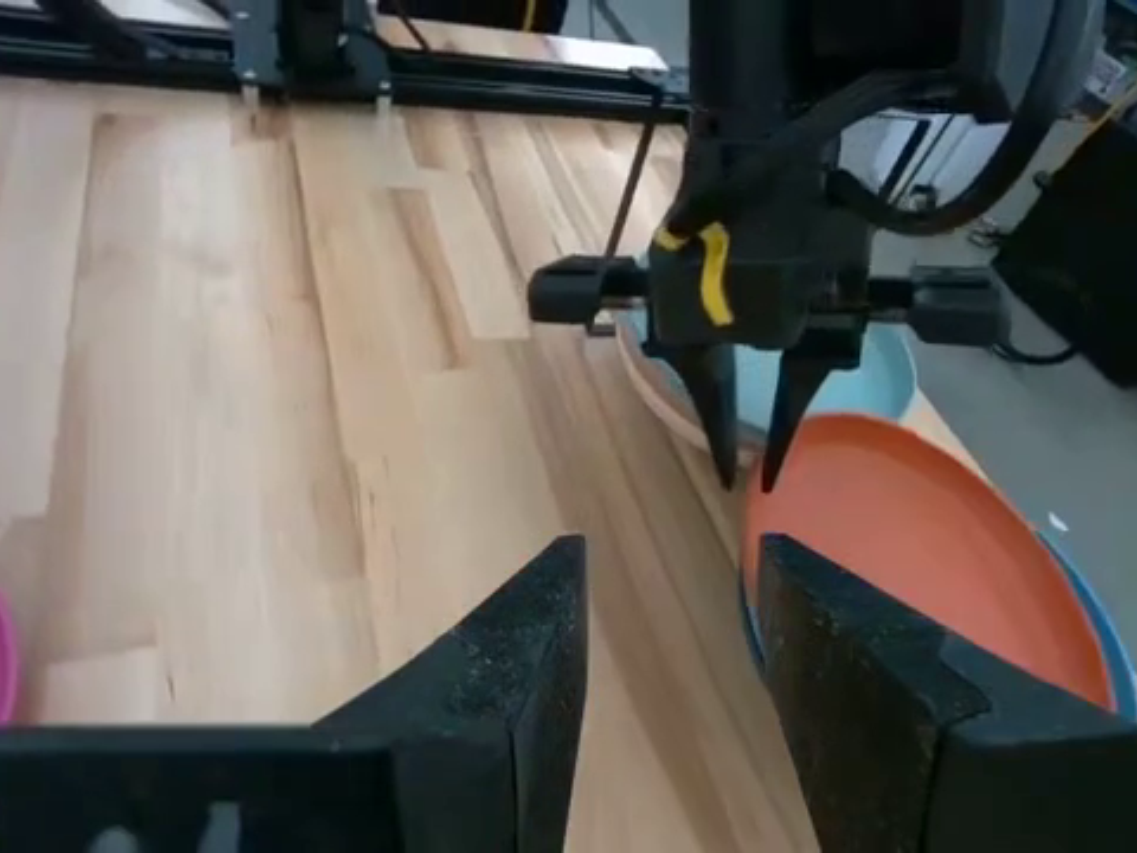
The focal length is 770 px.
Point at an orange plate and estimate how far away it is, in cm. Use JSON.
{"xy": [879, 501], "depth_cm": 42.7}
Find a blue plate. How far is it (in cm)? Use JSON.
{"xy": [875, 389], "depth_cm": 49.4}
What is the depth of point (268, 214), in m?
0.552
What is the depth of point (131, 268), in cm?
48.4
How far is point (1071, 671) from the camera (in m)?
0.378
